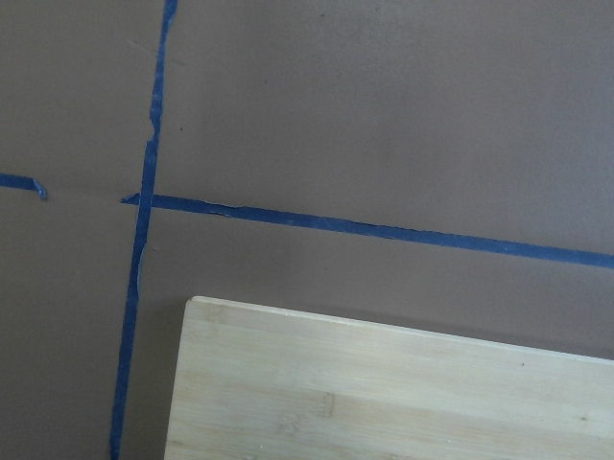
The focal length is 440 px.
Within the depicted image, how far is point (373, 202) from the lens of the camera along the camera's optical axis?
1.132ft

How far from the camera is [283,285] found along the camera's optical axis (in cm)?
34.8

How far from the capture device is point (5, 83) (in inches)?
13.81

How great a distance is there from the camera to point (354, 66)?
0.344 m

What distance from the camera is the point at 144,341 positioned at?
1.153 ft

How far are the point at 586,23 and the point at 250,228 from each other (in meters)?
0.303

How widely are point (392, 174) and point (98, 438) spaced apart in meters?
0.314

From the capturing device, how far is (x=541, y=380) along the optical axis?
0.331 m

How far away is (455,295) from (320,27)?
9.17 inches

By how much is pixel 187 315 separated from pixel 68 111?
0.187m

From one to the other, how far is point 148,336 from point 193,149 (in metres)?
0.153

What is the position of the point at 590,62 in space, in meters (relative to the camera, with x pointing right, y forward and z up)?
(0.217, 0.339, 0.127)

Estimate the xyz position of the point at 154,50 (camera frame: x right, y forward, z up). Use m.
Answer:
(-0.120, 0.347, 0.140)

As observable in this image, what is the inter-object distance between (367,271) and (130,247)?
18.8 cm

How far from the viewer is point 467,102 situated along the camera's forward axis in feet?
1.121

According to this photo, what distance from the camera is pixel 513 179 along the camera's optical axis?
0.342 meters

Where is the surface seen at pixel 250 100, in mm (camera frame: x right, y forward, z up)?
(-45, 346, 100)

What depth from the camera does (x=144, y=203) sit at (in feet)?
1.147
